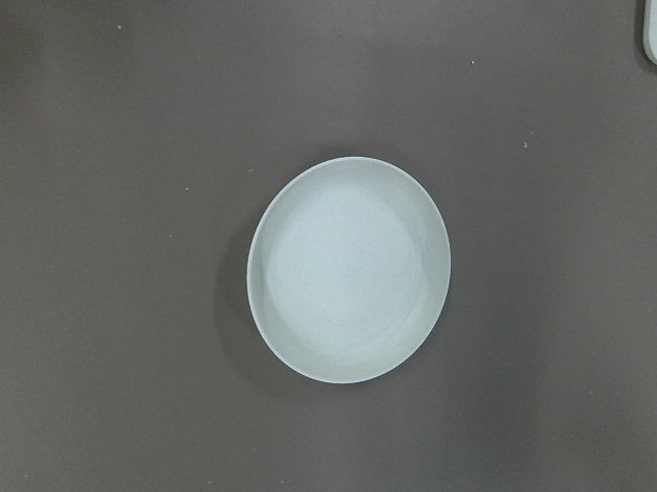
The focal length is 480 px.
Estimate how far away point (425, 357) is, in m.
0.49
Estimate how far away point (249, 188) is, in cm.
40.0
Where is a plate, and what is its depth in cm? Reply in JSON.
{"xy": [348, 269], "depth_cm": 44.2}
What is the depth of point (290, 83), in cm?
40.8
